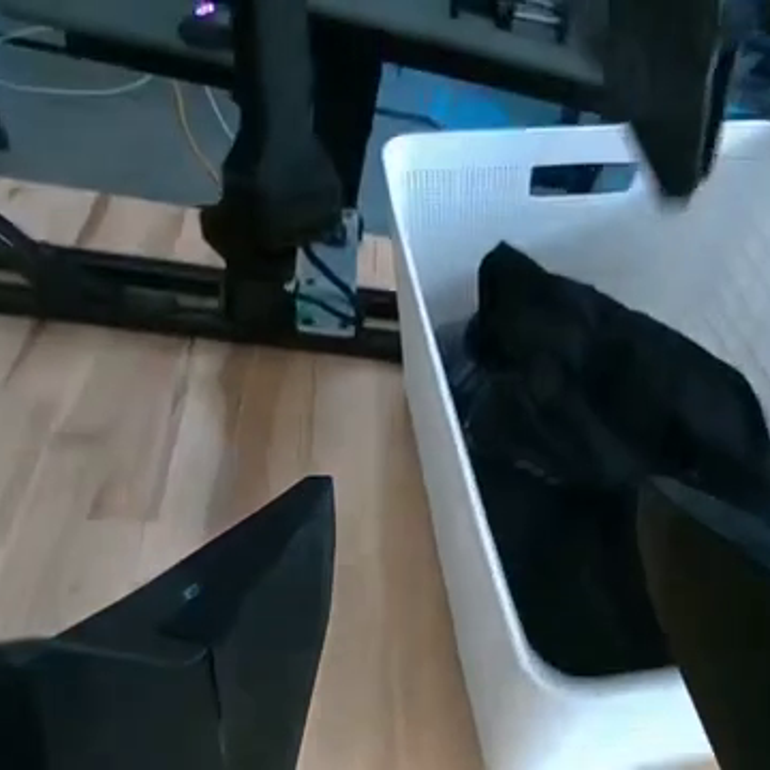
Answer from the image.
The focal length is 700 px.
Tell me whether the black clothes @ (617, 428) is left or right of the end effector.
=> right
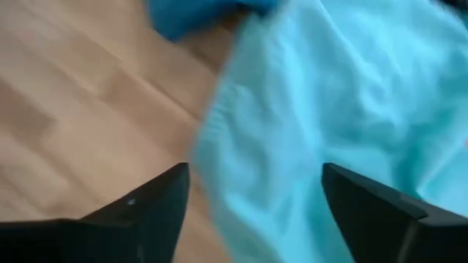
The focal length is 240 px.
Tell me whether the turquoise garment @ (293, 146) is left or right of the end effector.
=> right
